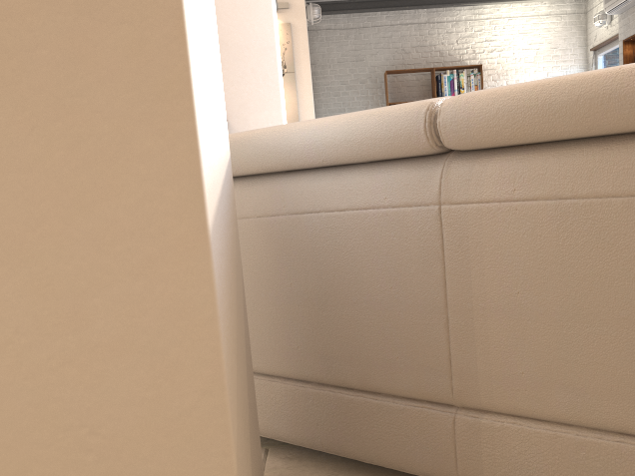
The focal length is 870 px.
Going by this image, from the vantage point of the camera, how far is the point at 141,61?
1.35 metres

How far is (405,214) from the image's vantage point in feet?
5.13

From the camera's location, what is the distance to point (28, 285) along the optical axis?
1.37m

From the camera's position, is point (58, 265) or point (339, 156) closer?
point (58, 265)

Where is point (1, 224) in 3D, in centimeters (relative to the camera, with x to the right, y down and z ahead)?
(-47, -2, 136)

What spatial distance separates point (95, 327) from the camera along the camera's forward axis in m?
1.37

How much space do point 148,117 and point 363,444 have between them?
2.52 feet

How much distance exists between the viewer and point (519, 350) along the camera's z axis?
139 centimetres

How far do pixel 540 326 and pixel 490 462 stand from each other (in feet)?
0.90

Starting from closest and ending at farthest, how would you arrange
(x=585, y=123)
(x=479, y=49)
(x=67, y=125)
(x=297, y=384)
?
1. (x=585, y=123)
2. (x=67, y=125)
3. (x=297, y=384)
4. (x=479, y=49)

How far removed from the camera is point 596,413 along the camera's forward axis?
4.23 ft

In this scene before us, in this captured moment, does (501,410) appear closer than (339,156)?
Yes

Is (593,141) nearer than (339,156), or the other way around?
(593,141)

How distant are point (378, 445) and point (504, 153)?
2.07ft

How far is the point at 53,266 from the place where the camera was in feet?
4.49

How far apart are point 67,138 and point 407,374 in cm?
71

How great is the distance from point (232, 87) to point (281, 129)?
332 cm

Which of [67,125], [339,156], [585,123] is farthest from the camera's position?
[339,156]

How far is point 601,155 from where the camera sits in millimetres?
1266

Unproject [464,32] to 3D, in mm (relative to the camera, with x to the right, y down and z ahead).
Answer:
(2067, -2836, 12485)

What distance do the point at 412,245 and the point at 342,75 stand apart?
11.2m

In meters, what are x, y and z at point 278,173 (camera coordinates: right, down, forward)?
(-0.08, -0.13, 1.91)

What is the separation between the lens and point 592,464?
4.26ft
